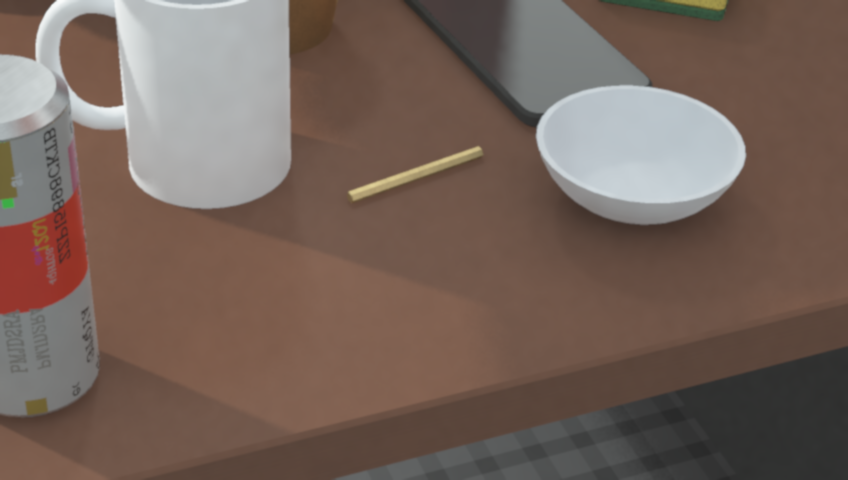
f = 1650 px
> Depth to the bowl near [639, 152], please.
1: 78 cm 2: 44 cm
1
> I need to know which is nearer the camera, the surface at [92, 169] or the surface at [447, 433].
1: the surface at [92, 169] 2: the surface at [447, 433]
2
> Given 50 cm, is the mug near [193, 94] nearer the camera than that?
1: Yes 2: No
2
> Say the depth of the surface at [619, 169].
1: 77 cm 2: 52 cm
1
